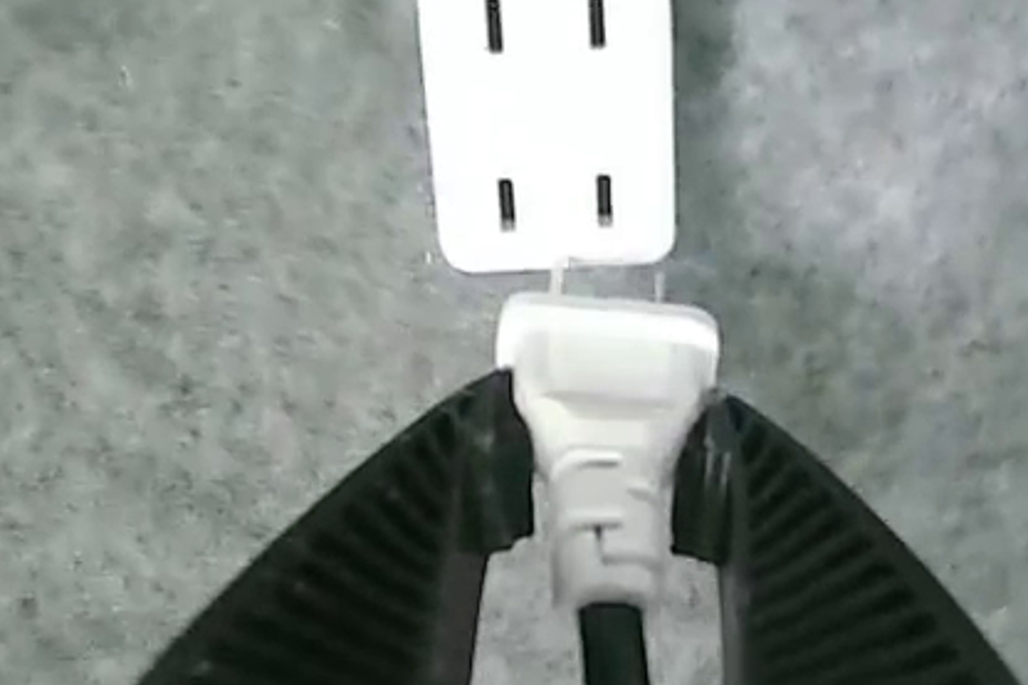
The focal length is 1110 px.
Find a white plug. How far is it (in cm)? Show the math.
Location: (544, 33)
Edge pixels: (421, 31), (671, 26)
Apparent size = sqrt((671 - 421)^2 + (31 - 26)^2) = 250 px
Physical size ≈ 2.9 cm
Depth = focal length * physical size / apparent size = 1110 * 2.9 / 250 = 12.9 cm
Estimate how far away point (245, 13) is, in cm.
14.9
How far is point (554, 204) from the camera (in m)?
0.139
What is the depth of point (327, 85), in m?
0.154
